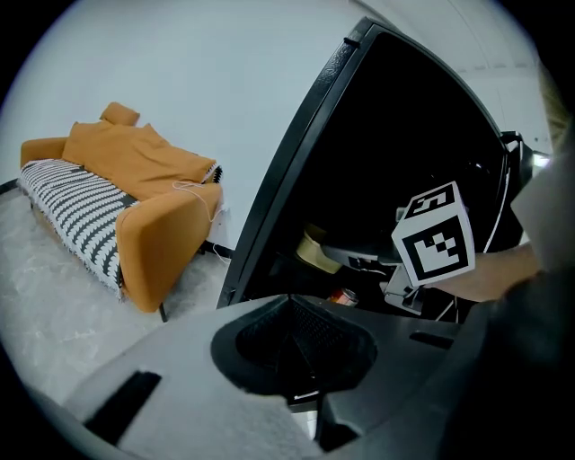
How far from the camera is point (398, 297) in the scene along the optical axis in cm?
13.5

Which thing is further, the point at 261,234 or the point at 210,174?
the point at 210,174

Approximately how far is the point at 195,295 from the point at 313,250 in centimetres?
74.5

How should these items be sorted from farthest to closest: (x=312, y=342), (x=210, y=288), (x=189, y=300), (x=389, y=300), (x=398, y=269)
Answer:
(x=210, y=288), (x=189, y=300), (x=389, y=300), (x=398, y=269), (x=312, y=342)

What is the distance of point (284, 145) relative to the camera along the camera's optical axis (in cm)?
12.9

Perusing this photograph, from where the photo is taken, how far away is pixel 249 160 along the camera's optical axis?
2.335ft

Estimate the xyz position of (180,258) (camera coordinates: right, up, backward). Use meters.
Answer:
(-0.437, -0.121, -0.466)

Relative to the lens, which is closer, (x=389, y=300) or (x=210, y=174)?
(x=389, y=300)

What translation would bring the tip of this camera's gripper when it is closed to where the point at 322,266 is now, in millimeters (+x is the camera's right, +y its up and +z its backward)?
(62, -21, -146)

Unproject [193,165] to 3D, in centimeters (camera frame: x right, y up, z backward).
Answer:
(-45.9, 31.2, -55.7)

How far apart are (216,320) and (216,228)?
0.931 metres

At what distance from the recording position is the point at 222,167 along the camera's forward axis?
71.7 centimetres

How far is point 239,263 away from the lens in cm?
17.2

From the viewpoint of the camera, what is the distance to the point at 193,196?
17.75 inches

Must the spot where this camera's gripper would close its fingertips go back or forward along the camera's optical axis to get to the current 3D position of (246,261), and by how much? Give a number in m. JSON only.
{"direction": "forward", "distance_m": 0.059}

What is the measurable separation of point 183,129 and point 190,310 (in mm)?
1026

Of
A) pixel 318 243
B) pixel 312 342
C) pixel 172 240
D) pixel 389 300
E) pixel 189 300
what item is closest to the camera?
pixel 312 342

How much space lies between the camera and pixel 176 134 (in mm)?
596

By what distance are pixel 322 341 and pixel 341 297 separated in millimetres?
248

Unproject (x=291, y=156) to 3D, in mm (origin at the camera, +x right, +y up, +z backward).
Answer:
(5, 75, -130)

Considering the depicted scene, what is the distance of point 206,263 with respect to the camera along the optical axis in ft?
2.822

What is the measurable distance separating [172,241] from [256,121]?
71.7 cm

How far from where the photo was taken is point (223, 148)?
2.207 ft

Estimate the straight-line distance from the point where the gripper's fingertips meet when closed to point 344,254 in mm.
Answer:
102

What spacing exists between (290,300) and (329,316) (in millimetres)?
37

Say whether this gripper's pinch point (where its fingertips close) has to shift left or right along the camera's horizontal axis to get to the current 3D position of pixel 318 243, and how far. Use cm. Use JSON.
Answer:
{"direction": "right", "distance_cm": 5.0}

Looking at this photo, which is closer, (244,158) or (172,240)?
(172,240)
